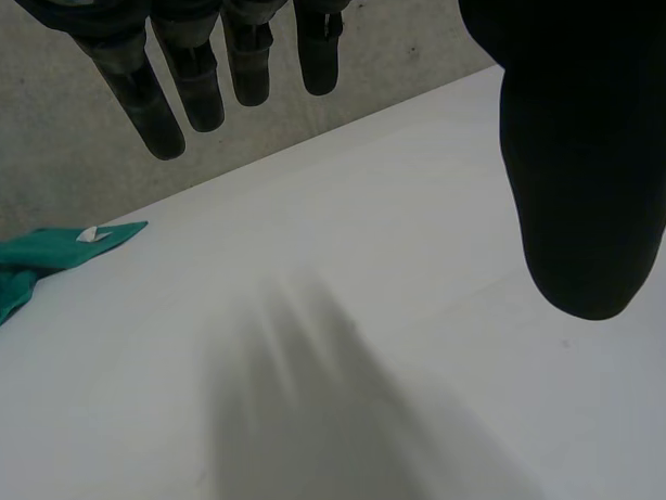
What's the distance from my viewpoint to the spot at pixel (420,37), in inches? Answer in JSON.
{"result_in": 29.1}
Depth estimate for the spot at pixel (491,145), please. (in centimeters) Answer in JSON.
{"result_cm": 43.3}
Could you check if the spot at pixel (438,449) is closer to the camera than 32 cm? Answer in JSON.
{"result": true}
